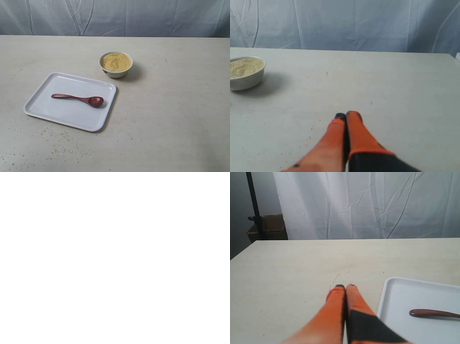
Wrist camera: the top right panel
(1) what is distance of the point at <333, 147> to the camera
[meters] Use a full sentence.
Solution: The range from the camera to the point at <333, 147> is 0.077m.
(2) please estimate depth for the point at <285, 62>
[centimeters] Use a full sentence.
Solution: Relative to the camera, the point at <285, 62> sits at a depth of 58.8cm.
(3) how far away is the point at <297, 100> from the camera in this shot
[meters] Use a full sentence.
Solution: From where the picture was taken, the point at <297, 100> is about 0.425m away.
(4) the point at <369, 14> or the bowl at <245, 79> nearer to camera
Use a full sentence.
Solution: Weighing the point at <369, 14> against the bowl at <245, 79> for camera distance, the nearer is the bowl at <245, 79>.
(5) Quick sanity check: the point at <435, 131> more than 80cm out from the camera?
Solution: no
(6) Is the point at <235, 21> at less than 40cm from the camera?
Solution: no
